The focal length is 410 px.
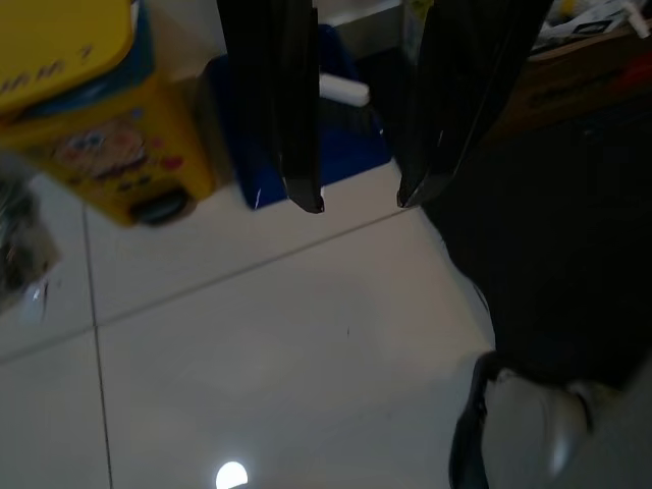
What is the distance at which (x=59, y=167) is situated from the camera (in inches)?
23.80

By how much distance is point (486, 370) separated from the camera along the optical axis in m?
0.571

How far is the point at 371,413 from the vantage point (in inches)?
23.37

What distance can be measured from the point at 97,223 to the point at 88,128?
0.316 meters

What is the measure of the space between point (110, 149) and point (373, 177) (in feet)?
1.506

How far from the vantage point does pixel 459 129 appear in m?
0.077

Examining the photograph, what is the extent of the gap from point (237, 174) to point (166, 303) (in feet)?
0.883

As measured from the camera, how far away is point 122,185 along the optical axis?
0.698m

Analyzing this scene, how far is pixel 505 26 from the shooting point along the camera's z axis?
0.208ft

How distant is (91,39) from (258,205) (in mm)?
369

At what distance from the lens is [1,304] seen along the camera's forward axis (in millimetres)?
743

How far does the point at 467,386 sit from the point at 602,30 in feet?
1.938

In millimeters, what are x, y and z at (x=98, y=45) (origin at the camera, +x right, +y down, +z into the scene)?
(-284, -257, 498)

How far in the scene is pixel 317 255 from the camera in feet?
2.382

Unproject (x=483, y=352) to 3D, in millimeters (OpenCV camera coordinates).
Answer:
(238, 154, 609)

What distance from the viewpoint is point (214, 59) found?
82.5cm

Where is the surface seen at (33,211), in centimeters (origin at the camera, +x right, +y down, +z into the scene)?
(-61.6, -8.4, 83.9)

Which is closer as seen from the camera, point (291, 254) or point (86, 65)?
point (86, 65)

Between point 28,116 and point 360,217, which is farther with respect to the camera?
point 360,217

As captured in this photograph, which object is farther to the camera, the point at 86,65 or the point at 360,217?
the point at 360,217

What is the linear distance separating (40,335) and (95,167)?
32.4 cm
